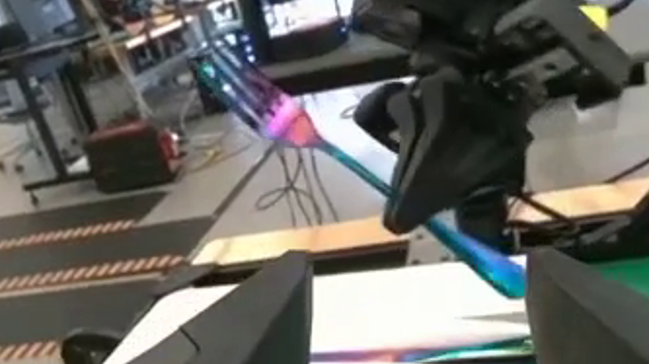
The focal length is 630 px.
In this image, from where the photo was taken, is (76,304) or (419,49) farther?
(76,304)

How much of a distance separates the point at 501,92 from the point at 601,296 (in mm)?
226

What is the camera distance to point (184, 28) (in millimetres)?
5083

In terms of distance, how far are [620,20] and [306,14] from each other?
633mm

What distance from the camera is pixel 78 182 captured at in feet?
14.815

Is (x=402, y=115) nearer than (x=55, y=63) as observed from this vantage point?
Yes

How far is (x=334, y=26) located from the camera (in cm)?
124.4

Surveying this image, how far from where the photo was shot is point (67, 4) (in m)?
4.103

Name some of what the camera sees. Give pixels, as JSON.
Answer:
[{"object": "iridescent fork", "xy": [328, 148]}]

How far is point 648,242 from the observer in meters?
0.588

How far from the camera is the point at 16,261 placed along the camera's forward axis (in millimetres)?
3464

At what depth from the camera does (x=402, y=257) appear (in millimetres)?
704

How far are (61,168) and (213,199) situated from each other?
1.496 m

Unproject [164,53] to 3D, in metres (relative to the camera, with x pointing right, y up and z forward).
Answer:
(-1.239, 1.005, 5.022)

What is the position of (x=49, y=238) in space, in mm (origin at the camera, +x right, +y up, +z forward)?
(-1527, -315, 3653)

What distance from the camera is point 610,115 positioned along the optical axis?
321.9cm

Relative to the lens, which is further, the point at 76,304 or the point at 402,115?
the point at 76,304

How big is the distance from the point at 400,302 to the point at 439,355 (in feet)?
0.218
